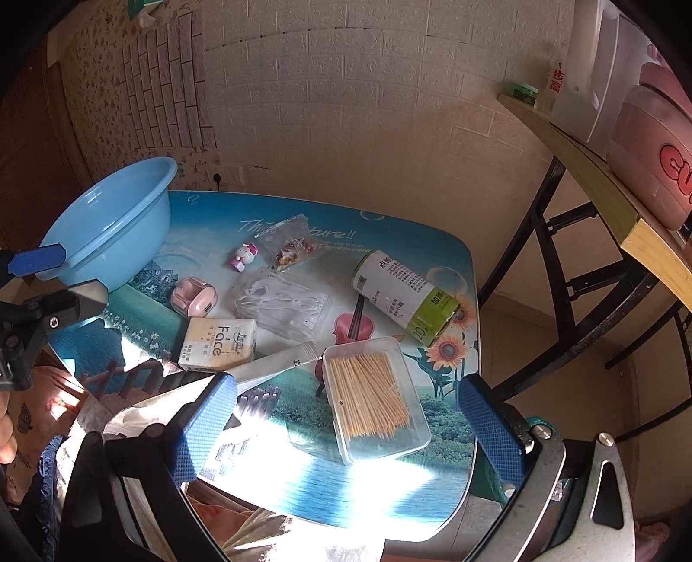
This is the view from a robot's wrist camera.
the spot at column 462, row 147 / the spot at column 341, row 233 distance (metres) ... 0.497
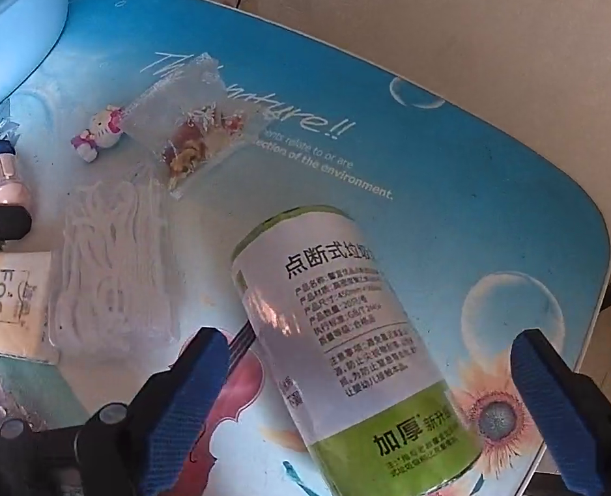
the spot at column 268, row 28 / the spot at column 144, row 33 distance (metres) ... 0.104
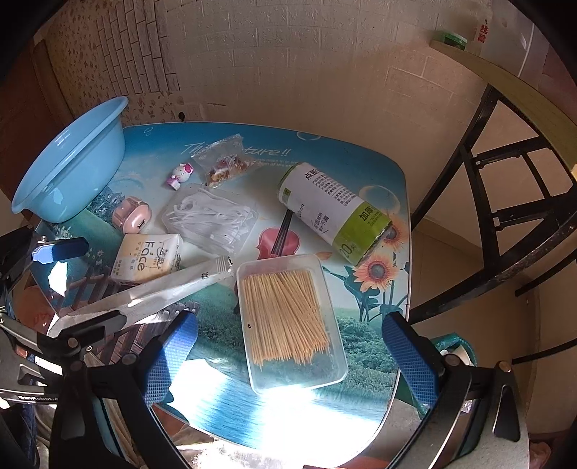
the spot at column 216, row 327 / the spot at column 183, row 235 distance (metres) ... 0.088
